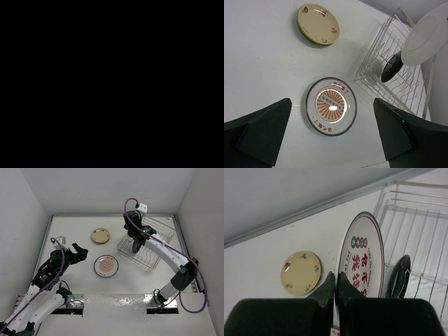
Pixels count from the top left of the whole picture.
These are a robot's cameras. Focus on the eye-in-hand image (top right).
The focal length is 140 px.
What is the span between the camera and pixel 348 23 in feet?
1.818

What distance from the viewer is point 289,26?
420mm

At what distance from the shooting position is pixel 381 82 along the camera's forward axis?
1.377 feet

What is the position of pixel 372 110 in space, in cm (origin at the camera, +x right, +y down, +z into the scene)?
(13.2, 9.3, 51.3)

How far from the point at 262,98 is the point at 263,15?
0.240 m

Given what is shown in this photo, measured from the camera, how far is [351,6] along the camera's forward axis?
58.8 centimetres

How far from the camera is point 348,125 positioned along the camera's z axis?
1.402 ft

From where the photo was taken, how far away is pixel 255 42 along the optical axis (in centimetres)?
36.2

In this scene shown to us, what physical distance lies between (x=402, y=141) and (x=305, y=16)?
1.486 feet

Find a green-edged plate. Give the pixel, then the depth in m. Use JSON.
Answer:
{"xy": [303, 33], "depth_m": 0.412}

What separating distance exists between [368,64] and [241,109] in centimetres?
44.9

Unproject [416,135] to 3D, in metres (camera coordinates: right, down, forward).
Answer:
(0.041, 0.026, 0.070)

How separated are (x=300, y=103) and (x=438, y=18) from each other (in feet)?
1.309

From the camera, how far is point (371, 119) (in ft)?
1.645

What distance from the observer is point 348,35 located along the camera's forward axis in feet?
1.770

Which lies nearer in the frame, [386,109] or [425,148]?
[425,148]

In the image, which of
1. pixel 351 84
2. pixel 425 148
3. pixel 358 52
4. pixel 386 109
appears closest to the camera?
pixel 425 148

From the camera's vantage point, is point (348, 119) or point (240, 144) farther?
point (348, 119)
